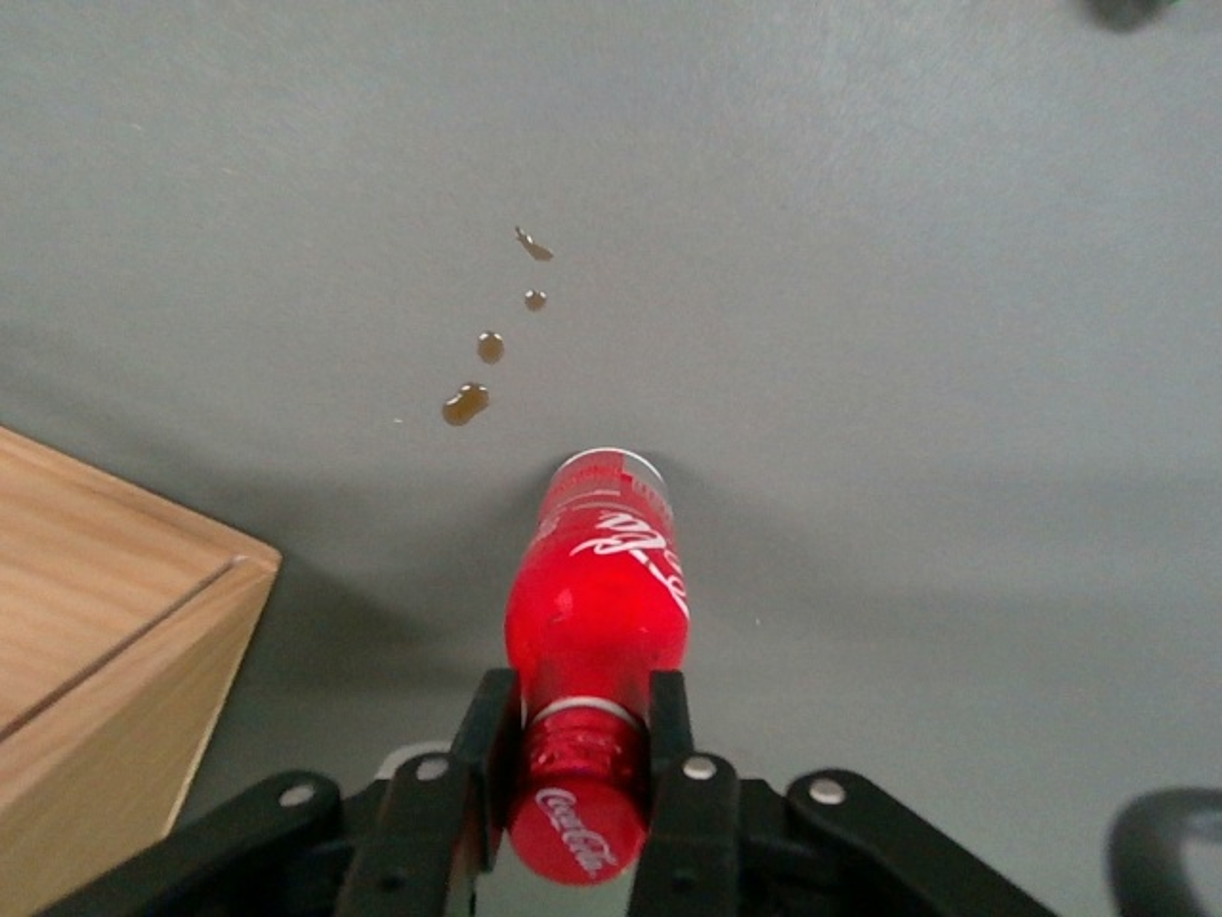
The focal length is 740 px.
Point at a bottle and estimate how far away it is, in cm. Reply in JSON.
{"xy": [596, 612], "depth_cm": 18.0}
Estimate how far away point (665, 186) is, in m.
0.30
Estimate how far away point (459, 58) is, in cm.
28.4
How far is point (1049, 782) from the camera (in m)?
0.38
